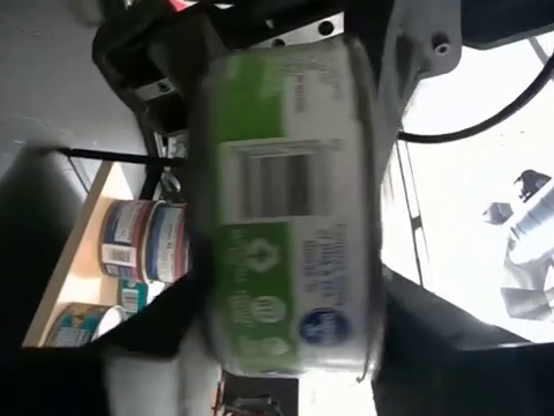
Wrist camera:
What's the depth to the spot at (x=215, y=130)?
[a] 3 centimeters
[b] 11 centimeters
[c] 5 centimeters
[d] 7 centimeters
d
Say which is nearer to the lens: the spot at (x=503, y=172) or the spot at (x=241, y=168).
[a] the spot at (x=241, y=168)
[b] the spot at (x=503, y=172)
a
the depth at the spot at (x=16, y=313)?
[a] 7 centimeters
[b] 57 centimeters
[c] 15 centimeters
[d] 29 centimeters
d
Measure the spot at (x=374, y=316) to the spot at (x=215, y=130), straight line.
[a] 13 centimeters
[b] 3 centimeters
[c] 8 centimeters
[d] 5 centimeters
d
